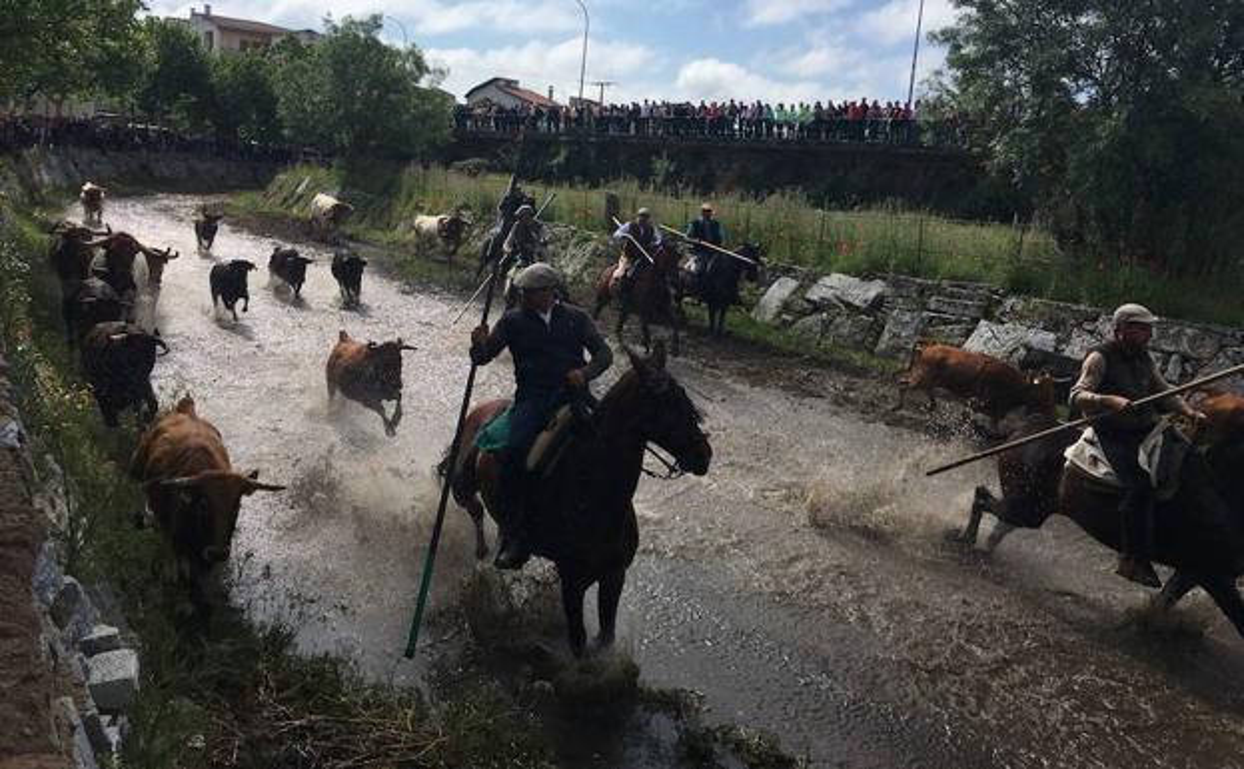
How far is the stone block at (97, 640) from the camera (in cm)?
486.3
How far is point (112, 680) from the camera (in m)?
4.551
